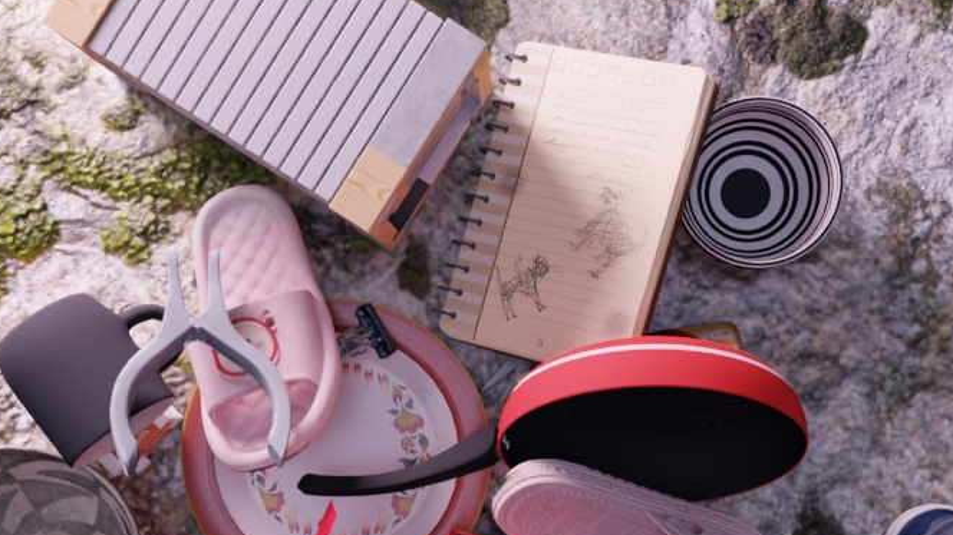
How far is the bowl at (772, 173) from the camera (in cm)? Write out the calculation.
Opposite edges: (763, 97), (763, 269)
Physical size parallel to the image plane ≈ 12.4 cm
Size in the image = 269 - 97 = 172 px
Focal length ≈ 1320 px
Distance = focal length · physical size / size in the image = 1320 · 12.4 / 172 = 95.2 cm
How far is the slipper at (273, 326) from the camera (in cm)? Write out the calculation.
Opposite edges: (233, 186), (286, 455)
Physical size parallel to the image plane ≈ 19.4 cm
Size in the image = √((286 - 233)² + (455 - 186)²) = 274 px
Distance = focal length · physical size / size in the image = 1320 · 19.4 / 274 = 93.5 cm
